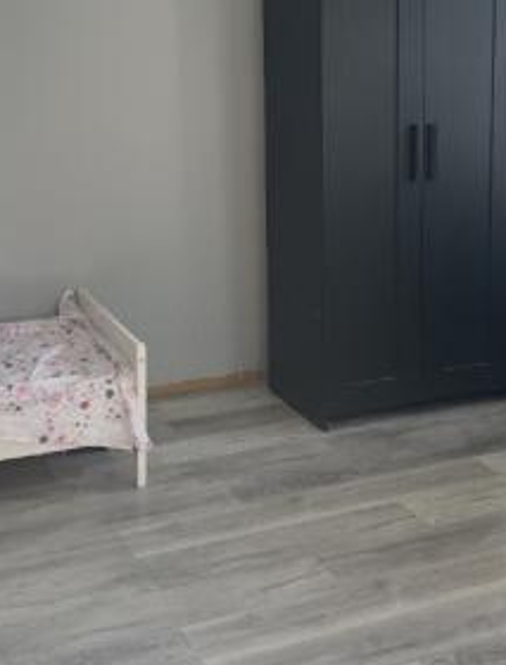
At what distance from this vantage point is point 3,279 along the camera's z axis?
13.5ft

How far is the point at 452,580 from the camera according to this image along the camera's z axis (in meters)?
3.02

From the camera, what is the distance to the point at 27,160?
403 cm

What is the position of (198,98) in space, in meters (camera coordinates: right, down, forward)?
(-0.22, -0.93, 4.23)

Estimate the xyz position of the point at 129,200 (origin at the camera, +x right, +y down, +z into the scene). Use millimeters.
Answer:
(-485, -518, 4227)

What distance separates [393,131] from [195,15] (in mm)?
937

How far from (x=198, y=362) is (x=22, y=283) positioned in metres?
0.81

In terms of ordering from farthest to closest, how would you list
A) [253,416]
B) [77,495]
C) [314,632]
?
[253,416], [77,495], [314,632]

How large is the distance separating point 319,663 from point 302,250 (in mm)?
1771

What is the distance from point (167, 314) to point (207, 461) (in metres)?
0.78

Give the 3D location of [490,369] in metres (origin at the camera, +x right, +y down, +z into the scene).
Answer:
(0.92, 0.14, 4.26)

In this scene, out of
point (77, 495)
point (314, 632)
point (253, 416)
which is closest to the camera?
point (314, 632)

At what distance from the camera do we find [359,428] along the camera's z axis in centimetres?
410

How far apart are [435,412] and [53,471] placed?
147cm

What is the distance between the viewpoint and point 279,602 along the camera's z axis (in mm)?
2934

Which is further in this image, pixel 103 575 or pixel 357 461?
pixel 357 461

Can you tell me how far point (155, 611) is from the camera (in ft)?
9.53

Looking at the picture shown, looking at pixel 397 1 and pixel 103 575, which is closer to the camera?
pixel 103 575

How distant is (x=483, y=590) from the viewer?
117 inches

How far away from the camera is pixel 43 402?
3475 mm

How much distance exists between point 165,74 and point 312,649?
7.63 feet

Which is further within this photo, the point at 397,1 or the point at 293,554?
the point at 397,1

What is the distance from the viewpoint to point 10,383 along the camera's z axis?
3.46m
